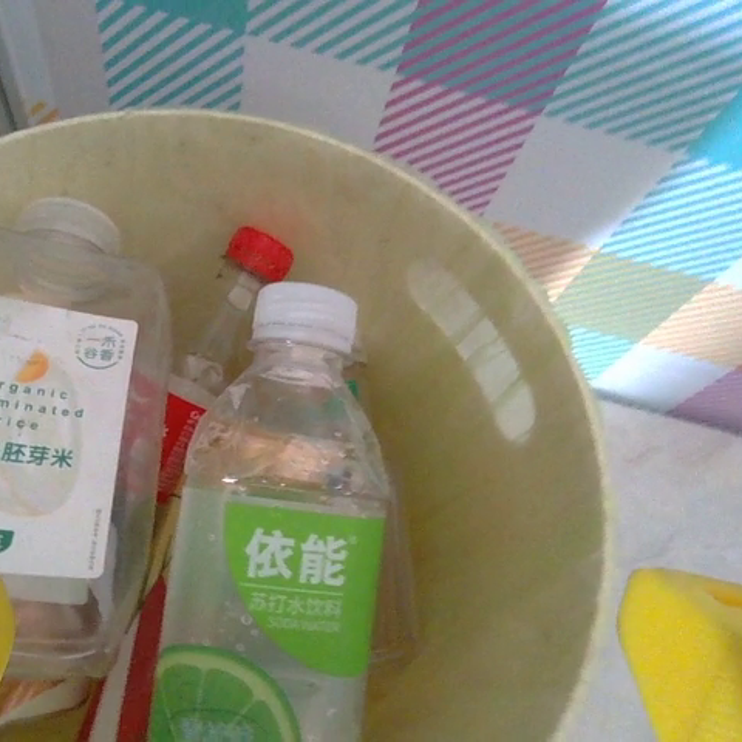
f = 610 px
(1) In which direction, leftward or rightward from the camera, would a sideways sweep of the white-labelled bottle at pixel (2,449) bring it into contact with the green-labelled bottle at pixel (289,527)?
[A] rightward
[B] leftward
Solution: A
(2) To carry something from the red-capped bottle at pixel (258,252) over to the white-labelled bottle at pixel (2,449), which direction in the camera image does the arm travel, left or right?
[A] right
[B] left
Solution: B
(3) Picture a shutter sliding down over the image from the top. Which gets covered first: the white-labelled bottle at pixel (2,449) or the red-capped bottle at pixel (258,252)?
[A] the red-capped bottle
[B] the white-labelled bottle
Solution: A
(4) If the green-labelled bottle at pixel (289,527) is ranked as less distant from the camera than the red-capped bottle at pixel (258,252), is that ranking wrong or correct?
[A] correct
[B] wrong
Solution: A
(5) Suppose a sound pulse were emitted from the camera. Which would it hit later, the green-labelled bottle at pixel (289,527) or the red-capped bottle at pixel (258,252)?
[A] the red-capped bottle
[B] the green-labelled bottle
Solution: A
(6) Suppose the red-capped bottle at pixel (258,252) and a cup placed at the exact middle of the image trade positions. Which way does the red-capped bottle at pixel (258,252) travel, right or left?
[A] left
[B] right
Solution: B
